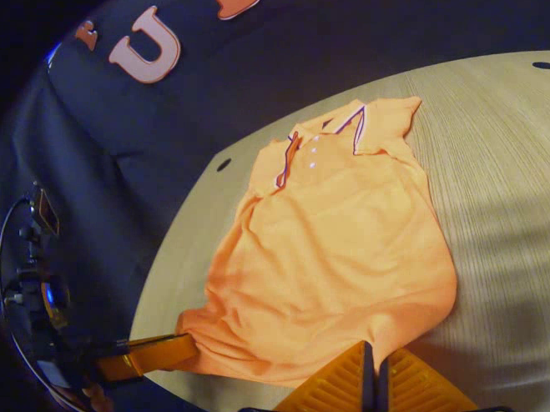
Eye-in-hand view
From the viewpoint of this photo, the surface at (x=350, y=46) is 46.8 centimeters away.
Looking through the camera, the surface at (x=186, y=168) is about 92.1 centimeters away.
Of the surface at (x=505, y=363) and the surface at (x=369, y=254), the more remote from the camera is the surface at (x=369, y=254).
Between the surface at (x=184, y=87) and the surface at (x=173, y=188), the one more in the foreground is the surface at (x=184, y=87).
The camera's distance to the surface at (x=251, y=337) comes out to 21.1 centimeters.
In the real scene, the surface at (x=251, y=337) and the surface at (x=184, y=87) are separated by 72.3 centimeters, point to point.
